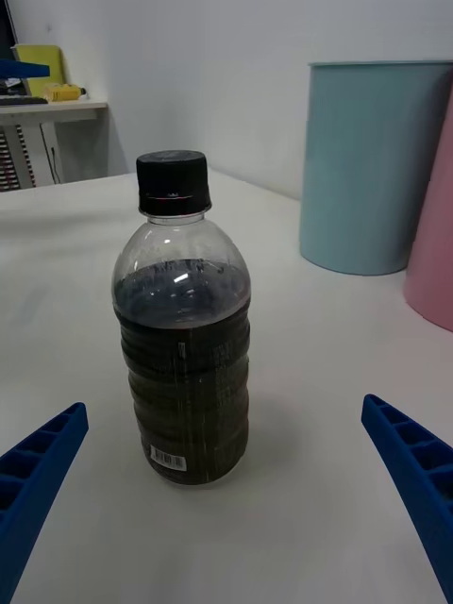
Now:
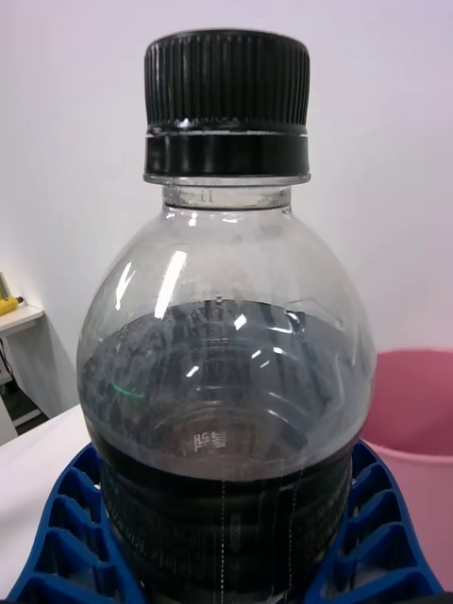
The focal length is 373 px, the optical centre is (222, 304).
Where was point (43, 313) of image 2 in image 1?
[106, 105]
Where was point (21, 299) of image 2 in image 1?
[84, 91]
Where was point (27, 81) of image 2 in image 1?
out of view
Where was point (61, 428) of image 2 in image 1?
[121, 183]
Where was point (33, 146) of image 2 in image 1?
out of view
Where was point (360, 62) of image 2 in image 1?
out of view
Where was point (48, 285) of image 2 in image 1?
[118, 66]
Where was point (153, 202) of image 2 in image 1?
out of view
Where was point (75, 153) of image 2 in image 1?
out of view
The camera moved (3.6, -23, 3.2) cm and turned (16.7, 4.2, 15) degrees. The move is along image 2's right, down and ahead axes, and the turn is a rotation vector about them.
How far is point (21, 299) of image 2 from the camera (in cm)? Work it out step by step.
Same point in image 1: (84, 91)
Lens distortion: too large to triangulate
Estimated depth ≈ 176.9 cm
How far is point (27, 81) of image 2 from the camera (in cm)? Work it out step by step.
Same point in image 1: out of view, so can't triangulate
Estimated depth ≈ 89.2 cm
